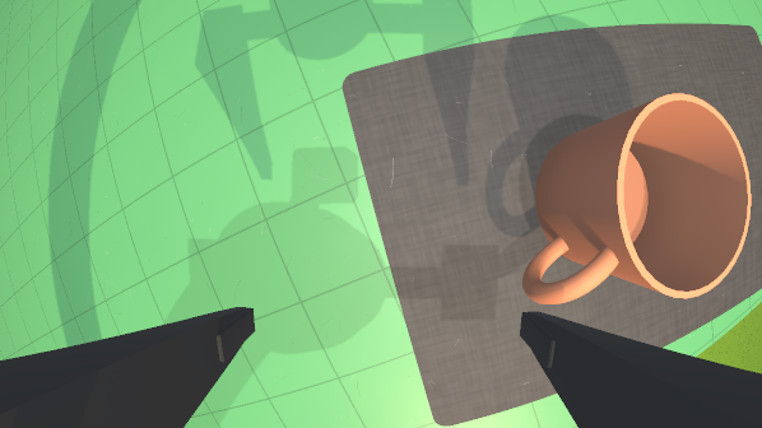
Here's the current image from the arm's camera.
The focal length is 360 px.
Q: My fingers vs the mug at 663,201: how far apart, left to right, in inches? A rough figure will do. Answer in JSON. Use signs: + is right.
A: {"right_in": 7}
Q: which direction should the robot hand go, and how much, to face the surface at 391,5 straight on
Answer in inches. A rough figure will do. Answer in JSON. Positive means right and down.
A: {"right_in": 0, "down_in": -7}
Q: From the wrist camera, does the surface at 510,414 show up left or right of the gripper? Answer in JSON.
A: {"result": "right"}
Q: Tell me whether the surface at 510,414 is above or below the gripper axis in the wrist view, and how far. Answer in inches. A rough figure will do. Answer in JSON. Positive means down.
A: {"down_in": 4}
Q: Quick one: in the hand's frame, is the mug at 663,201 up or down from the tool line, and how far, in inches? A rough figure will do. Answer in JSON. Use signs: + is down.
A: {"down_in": -2}
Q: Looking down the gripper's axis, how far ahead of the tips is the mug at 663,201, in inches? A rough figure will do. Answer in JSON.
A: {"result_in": 2}
